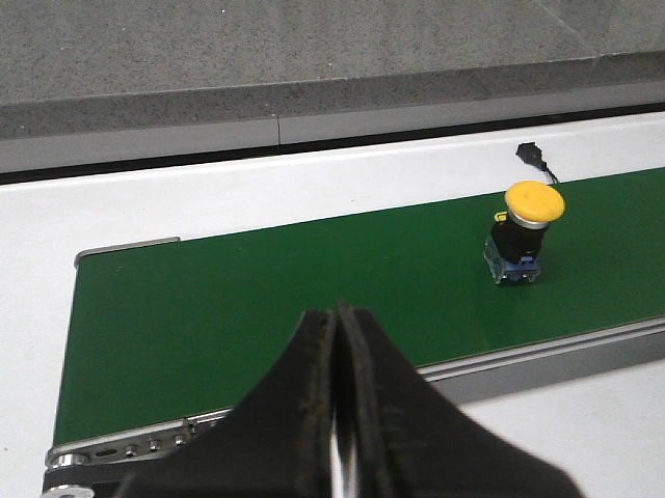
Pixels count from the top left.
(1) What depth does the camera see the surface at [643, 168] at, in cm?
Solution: 59.6 cm
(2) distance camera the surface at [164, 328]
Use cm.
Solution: 35.3 cm
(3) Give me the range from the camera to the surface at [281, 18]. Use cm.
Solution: 64.2 cm
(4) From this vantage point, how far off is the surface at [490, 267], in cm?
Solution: 38.7 cm
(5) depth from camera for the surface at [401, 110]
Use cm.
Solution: 59.5 cm
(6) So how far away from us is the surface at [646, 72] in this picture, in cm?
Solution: 61.9 cm
